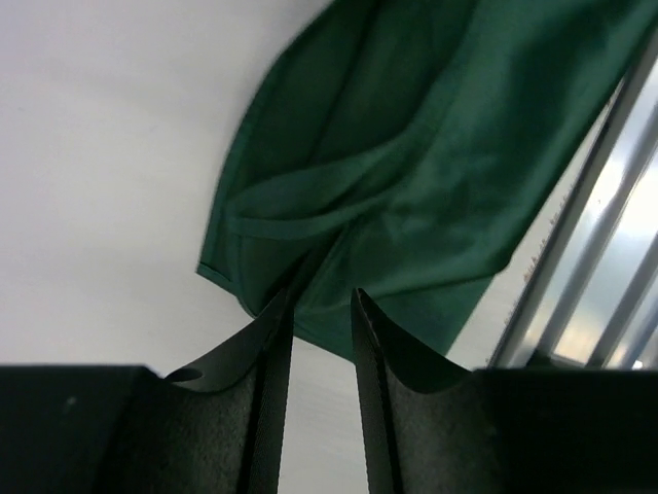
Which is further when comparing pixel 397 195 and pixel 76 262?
pixel 76 262

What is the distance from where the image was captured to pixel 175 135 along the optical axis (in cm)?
21.8

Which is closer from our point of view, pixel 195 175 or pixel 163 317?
pixel 195 175

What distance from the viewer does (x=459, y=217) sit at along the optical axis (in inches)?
8.06

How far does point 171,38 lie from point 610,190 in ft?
0.77

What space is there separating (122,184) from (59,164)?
40 mm

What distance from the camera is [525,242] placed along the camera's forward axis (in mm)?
212

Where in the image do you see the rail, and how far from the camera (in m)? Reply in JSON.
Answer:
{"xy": [596, 257], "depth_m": 0.209}

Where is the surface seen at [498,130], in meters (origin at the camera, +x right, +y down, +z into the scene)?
(0.081, -0.057, 0.192)

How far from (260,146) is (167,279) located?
9.9 cm

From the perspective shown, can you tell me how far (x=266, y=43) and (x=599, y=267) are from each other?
8.15 inches

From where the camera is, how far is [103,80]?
0.21 m

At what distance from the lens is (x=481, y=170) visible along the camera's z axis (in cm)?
19.8

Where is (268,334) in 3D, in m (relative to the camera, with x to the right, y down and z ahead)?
(-0.015, 0.021, 0.099)

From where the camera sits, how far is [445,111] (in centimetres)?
19.1

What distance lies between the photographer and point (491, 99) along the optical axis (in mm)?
188

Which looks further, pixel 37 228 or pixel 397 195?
pixel 37 228

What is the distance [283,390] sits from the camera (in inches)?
4.41
